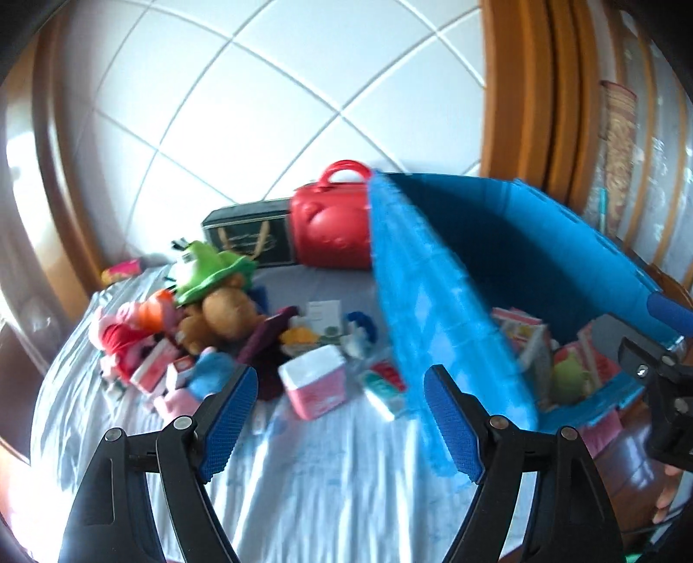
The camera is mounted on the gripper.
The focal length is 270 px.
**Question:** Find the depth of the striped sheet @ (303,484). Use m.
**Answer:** Maybe 0.33 m.

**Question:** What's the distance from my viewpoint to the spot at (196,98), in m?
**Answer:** Roughly 0.55 m from the viewpoint.

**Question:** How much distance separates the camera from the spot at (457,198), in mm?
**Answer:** The spot at (457,198) sits about 582 mm away.

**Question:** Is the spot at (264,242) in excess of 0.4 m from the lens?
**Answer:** Yes

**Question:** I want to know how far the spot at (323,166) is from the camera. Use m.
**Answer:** Roughly 0.74 m.

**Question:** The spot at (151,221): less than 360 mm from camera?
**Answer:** No

